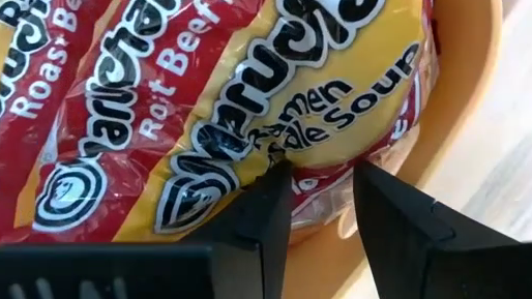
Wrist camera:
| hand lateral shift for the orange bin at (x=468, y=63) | right by 0.044 metres |
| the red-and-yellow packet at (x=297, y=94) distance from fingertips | 0.040 metres |
